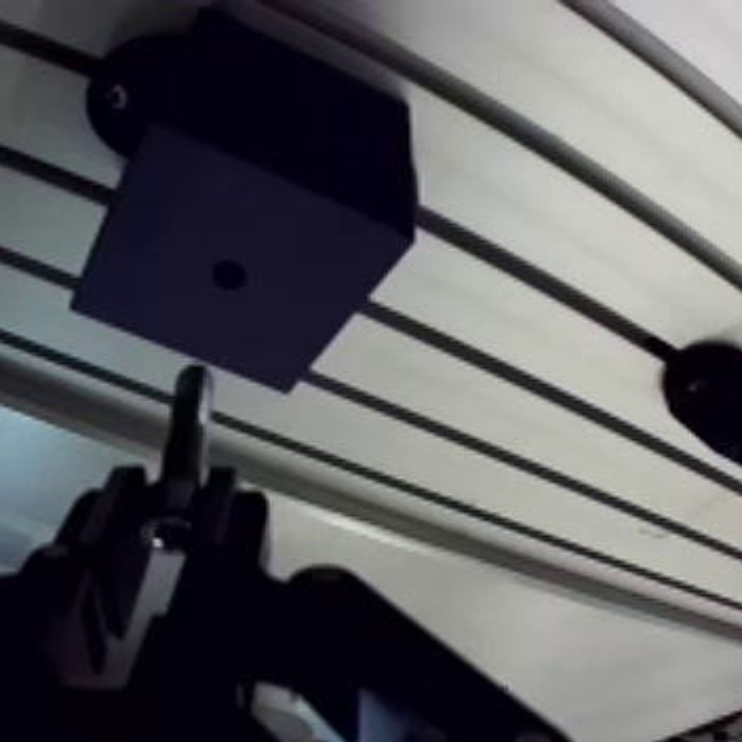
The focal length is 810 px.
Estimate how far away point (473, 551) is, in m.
0.458
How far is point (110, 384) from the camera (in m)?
0.373
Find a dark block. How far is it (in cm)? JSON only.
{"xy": [258, 226], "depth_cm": 20.6}
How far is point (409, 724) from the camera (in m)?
0.102
